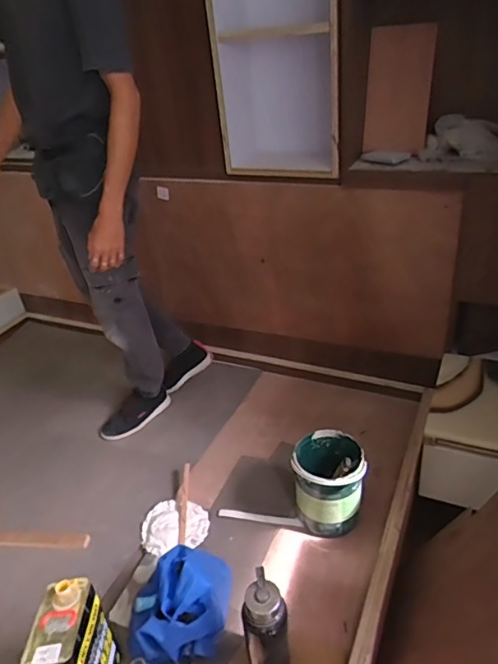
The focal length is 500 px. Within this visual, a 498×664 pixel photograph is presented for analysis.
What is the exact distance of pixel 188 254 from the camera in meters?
1.895

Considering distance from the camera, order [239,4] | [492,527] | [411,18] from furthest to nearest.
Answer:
[239,4] → [411,18] → [492,527]

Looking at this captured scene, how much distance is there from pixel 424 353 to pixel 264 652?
3.113 feet

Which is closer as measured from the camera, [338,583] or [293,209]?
[338,583]

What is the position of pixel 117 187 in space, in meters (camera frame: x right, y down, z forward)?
(-0.295, -0.325, 1.148)

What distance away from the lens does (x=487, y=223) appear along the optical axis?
1.207 m

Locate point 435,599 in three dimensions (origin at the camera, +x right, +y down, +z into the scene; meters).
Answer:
(0.380, 0.547, 1.005)

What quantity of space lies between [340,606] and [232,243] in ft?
3.746

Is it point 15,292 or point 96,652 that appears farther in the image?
point 15,292

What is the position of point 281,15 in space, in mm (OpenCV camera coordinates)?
(89, -864, 1387)

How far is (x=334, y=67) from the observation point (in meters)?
1.282

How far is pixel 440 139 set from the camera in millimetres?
1361

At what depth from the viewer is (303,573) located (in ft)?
3.851

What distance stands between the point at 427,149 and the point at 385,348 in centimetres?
59.6

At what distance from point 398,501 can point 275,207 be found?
908 millimetres

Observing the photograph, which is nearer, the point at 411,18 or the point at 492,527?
the point at 492,527

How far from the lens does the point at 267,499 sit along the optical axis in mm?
1297

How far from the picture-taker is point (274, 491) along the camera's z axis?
4.261ft

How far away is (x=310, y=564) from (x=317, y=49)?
1.329 metres

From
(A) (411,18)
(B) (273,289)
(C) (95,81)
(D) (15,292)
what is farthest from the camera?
(D) (15,292)

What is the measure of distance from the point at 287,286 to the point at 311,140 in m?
0.470

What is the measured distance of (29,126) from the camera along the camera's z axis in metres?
1.210

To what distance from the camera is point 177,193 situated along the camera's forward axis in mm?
1701
